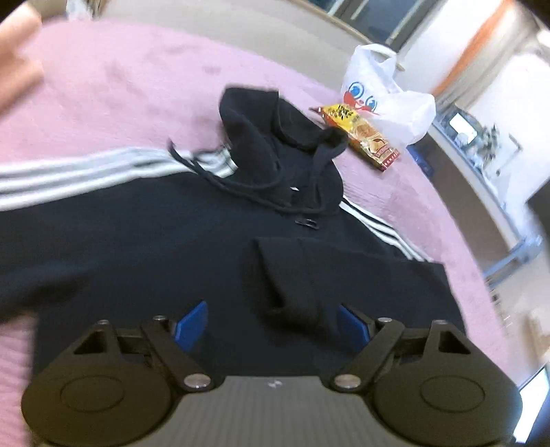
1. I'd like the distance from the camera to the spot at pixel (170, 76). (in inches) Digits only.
17.4
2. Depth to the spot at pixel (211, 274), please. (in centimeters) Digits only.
22.6
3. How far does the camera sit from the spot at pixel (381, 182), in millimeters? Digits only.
577
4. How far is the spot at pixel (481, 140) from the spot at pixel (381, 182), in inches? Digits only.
68.8
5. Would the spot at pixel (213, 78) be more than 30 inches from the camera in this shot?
no
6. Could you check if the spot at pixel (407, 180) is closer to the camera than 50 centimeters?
no
